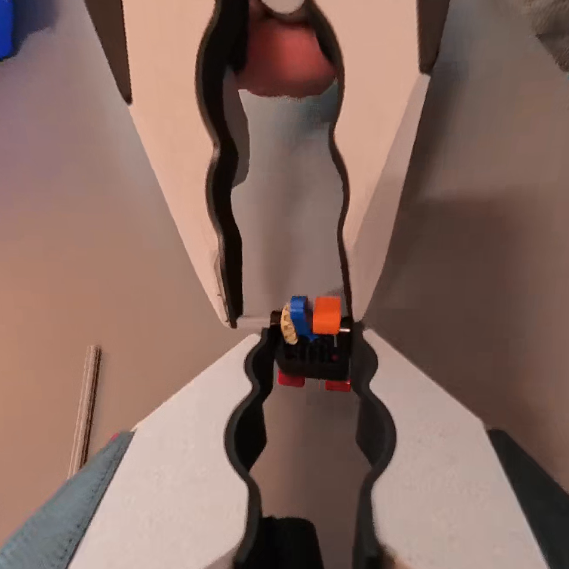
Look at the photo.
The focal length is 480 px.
Q1. The surface at 19,156 or the surface at 563,341, which one's closer?
a: the surface at 563,341
b: the surface at 19,156
A1. a: the surface at 563,341

Q2. Give me the depth of the surface at 220,188.
a: 7.2 cm
b: 14.5 cm
A2. b: 14.5 cm

Q3. The surface at 444,131 farther than the surface at 209,148 by?
a: 4.3 cm
b: 8.0 cm
A3. b: 8.0 cm

Q4. how far is the surface at 444,131 from the surface at 563,341 in real life
a: 7.2 cm
b: 10.5 cm
A4. b: 10.5 cm

Q5. depth of the surface at 104,159
a: 26.0 cm
b: 52.1 cm
A5. a: 26.0 cm

